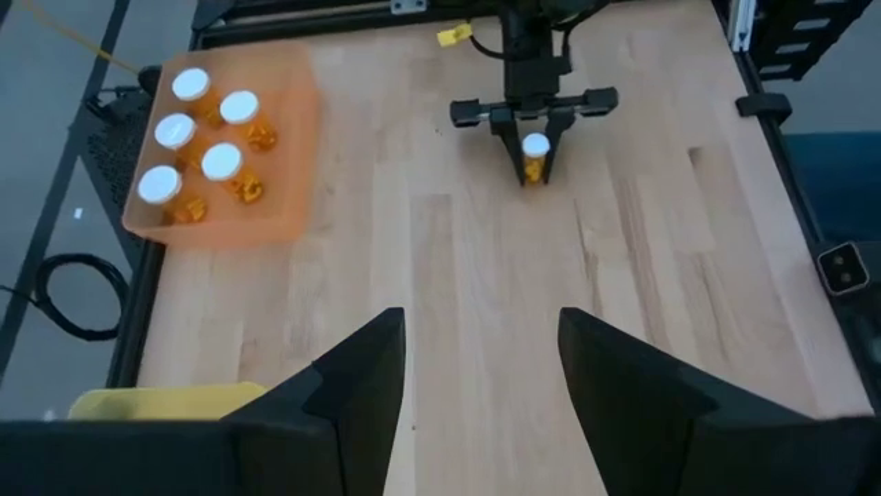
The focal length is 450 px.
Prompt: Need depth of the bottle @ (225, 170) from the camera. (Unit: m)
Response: 0.486 metres.

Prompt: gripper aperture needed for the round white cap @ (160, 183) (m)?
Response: 0.047 metres.

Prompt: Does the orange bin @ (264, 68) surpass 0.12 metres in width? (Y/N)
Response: Y.

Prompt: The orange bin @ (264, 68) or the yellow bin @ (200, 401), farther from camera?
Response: The orange bin.

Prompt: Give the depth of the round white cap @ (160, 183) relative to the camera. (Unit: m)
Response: 0.486 metres.

